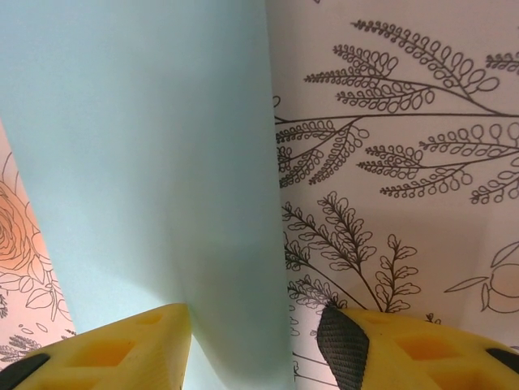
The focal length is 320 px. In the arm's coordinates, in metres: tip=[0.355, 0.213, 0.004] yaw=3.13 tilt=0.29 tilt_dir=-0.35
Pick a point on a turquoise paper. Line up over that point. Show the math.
Turquoise paper: pixel (135, 103)
Going straight down, the gripper lands at: (265, 315)
Gap right in the picture ≈ -0.034 m
Gap up in the picture ≈ 0.060 m
Picture right, in the arm's axes = (cos(yaw), sin(yaw)) = (cos(3.13), sin(3.13)) = (-1.000, 0.012)
Picture up, in the arm's axes = (-sin(yaw), cos(yaw)) = (-0.012, -1.000)
Move = gap right × picture right + gap up × picture up = -0.034 × (-1.000, 0.012) + 0.060 × (-0.012, -1.000) = (0.033, -0.060) m
Goal = tip + move = (0.355, 0.213) + (0.033, -0.060) = (0.388, 0.153) m
Length of the move = √(0.033² + (-0.060)²) = 0.068 m
Lined up already (within 0.02 m)? 0.068 ≥ 0.02, so no
